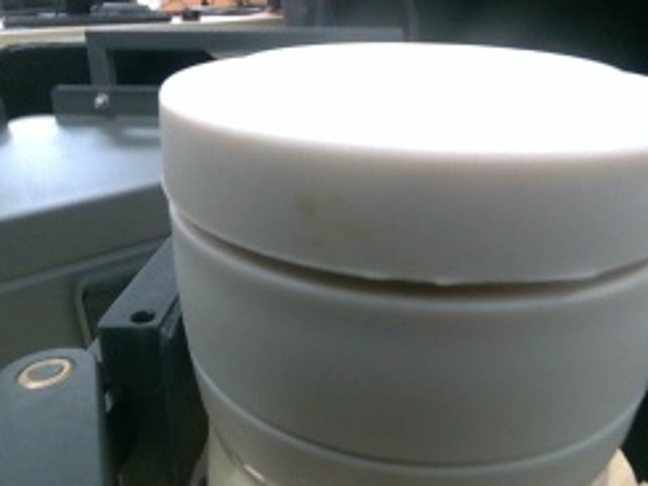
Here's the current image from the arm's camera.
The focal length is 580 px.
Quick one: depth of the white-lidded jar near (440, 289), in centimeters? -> 5.2
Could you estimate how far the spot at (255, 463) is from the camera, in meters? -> 0.072
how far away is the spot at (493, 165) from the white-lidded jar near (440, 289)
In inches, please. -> 0.5
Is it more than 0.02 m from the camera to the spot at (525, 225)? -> yes
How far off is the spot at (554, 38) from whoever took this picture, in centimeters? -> 125.8
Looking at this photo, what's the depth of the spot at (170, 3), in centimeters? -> 191.6
